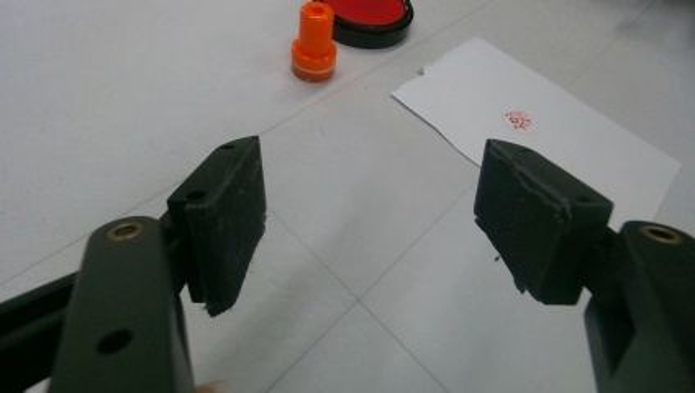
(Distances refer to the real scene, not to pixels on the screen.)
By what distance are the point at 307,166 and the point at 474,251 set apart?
8.5cm

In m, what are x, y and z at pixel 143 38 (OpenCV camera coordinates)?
(-0.115, -0.089, 0.199)

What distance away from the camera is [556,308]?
5.84 inches

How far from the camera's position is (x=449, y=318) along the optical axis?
13.9 centimetres

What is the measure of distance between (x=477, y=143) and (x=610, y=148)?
0.09 meters

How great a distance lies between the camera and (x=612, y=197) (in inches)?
7.34

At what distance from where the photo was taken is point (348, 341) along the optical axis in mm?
129

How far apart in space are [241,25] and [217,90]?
0.06 meters

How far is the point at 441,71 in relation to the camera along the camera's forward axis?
224mm

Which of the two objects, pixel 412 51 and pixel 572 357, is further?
pixel 412 51

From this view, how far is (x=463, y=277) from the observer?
0.15m

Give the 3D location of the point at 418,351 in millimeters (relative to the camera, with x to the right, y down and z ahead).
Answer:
(27, 57, 130)

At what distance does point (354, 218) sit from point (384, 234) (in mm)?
15

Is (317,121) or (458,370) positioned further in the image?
(317,121)

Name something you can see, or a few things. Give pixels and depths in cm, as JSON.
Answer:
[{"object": "stamp", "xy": [315, 43], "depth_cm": 18.8}]

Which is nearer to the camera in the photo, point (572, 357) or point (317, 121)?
point (572, 357)

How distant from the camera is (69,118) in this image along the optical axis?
0.533 ft

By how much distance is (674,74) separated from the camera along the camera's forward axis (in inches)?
10.46
